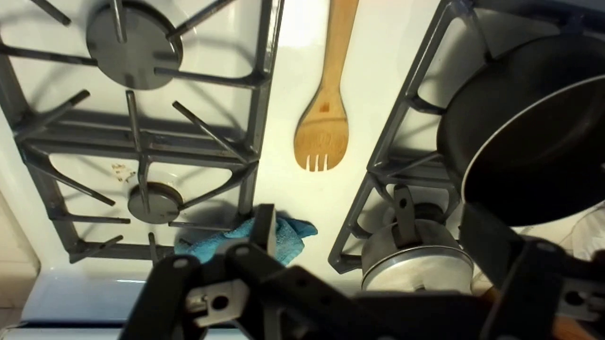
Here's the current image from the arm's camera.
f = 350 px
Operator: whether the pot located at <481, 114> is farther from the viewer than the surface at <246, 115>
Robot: Nope
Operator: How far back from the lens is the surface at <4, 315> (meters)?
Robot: About 0.613 meters
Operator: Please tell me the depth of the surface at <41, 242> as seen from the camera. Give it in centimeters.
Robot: About 51.1 centimeters
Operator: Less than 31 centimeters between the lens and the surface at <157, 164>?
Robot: Nope
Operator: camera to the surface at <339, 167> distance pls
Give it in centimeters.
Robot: About 45.1 centimeters
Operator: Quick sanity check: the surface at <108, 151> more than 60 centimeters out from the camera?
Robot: Nope
